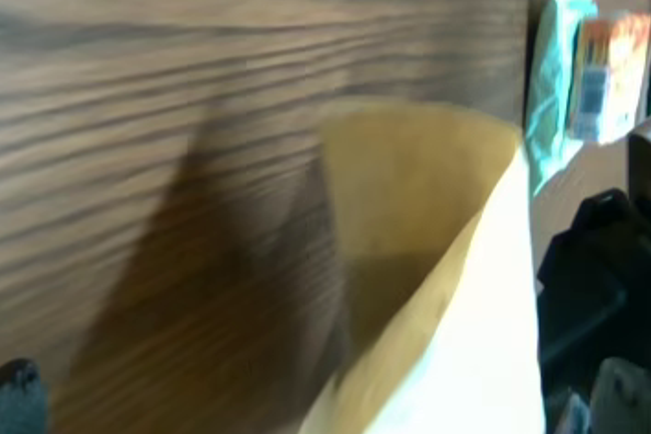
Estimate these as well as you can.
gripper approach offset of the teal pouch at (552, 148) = 10.6 in
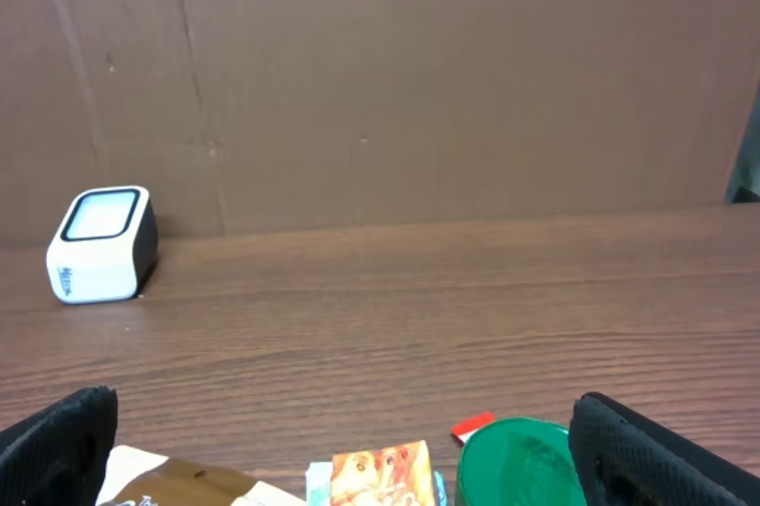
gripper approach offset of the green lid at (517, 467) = 2.7 in
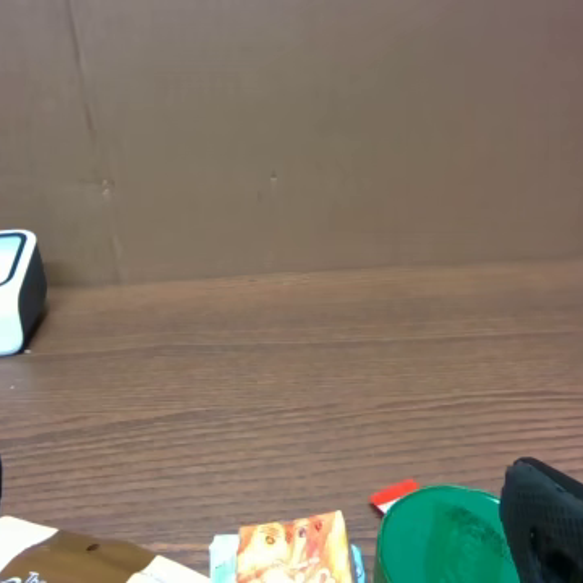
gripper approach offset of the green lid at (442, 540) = 2.7 in
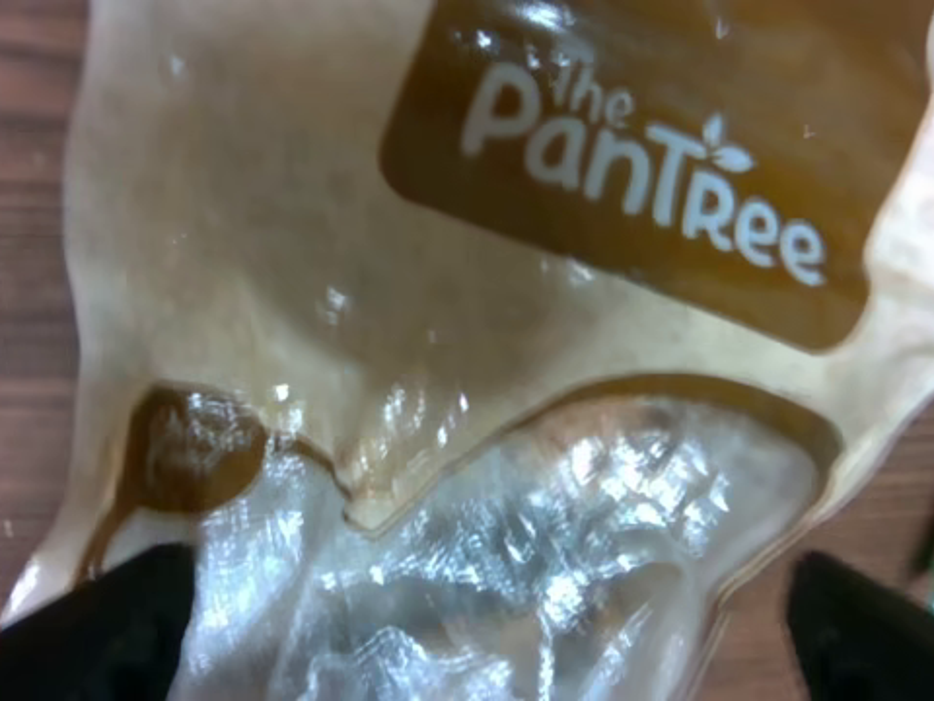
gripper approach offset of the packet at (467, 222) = 0.3 in
